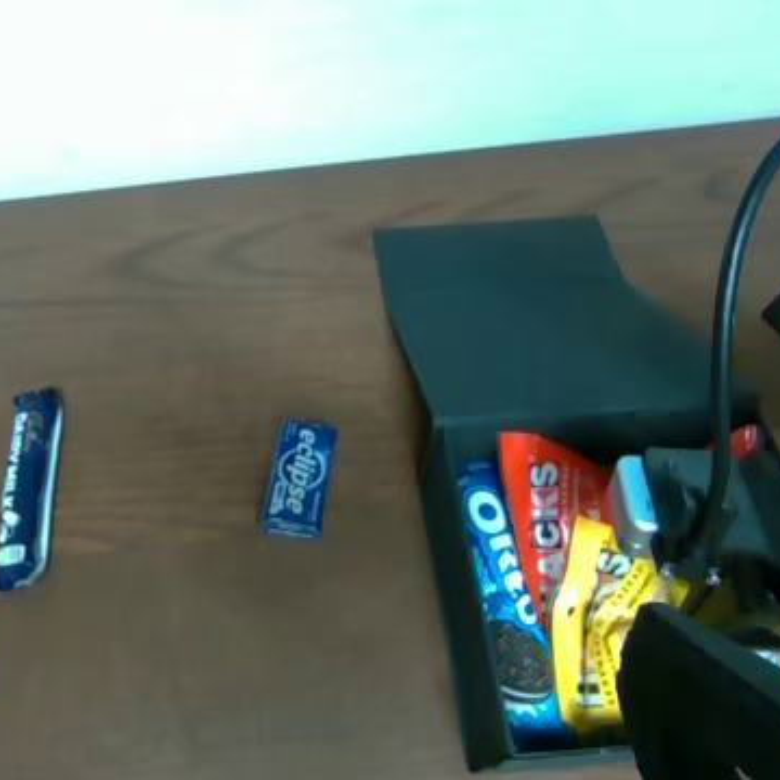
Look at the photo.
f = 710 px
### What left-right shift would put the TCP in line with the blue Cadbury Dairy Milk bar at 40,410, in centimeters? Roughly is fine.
18 centimeters to the left

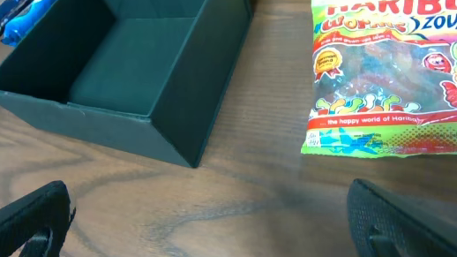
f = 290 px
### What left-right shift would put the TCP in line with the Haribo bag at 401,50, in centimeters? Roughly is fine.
15 centimeters to the right

